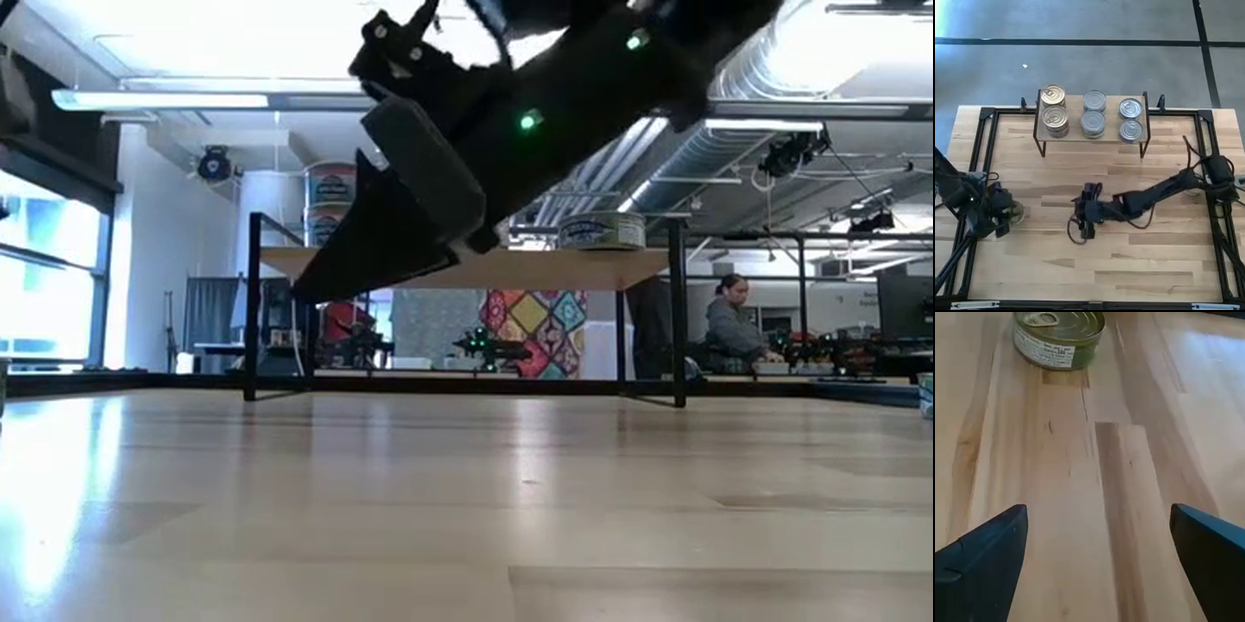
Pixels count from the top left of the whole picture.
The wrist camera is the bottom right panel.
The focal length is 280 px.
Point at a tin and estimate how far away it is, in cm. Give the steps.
Pixel: (1057, 336)
Endpoints: (1014, 341), (1099, 341)
Span in pixels = 1099 - 1014 = 85 px
Physical span ≈ 7.8 cm
Depth = focal length · physical span / span in pixels = 280 · 7.8 / 85 = 25.7 cm
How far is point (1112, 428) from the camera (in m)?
0.23
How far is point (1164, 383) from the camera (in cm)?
28.3
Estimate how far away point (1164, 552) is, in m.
0.18
